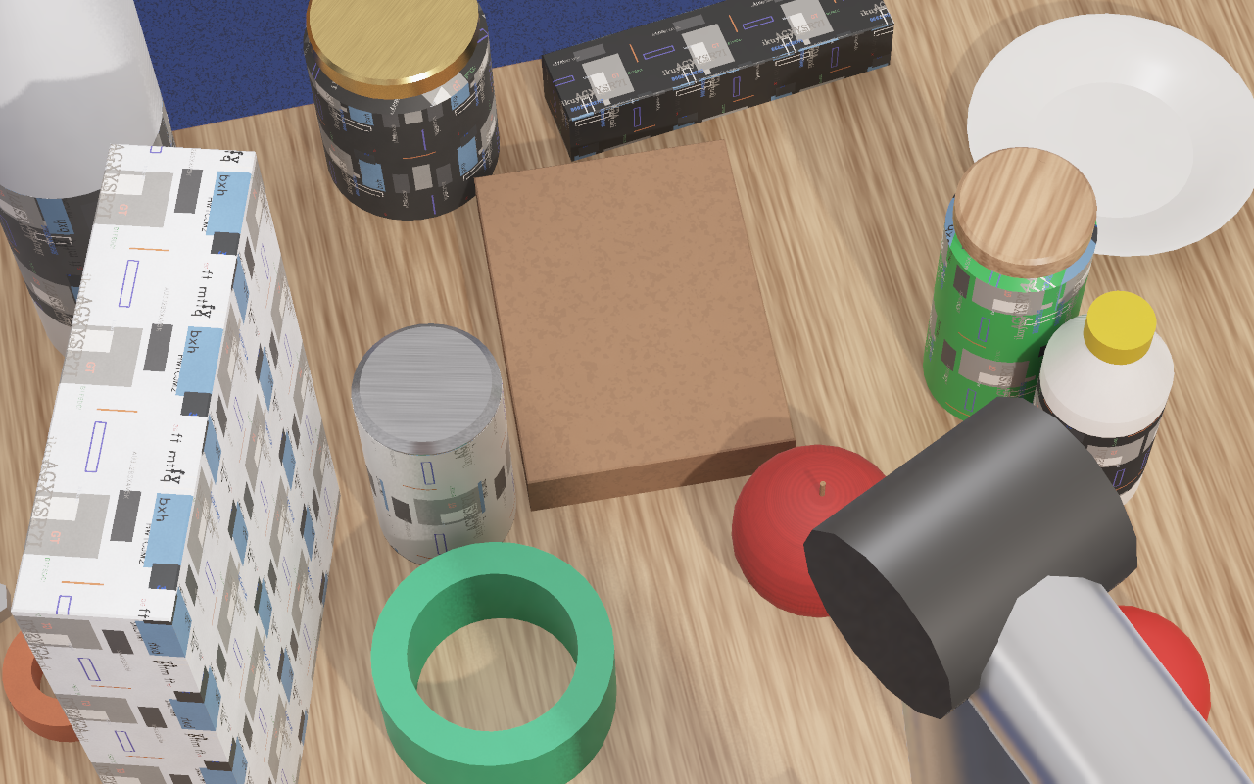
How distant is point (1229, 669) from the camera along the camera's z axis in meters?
1.199

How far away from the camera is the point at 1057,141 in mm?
1341

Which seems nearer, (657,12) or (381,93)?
(381,93)

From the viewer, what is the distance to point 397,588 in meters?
1.174

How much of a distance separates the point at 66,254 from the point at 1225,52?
0.608 m

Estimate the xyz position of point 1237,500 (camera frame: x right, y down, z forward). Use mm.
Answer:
(290, 51, 1242)

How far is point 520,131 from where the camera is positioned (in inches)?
53.34

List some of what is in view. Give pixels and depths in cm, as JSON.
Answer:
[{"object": "plate", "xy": [1126, 123], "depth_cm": 134.5}]

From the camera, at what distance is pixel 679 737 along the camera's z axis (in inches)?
46.78

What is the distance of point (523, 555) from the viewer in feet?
3.876

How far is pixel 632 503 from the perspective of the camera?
1247 millimetres

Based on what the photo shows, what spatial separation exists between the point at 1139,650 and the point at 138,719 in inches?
18.74

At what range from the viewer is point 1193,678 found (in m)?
1.129

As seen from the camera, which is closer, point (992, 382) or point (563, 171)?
point (992, 382)

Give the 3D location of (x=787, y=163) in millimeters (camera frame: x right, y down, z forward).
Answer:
(82, -117, 1342)

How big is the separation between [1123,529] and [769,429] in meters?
0.597

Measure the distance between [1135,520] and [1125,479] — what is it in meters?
0.033

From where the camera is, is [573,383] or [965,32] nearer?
[573,383]
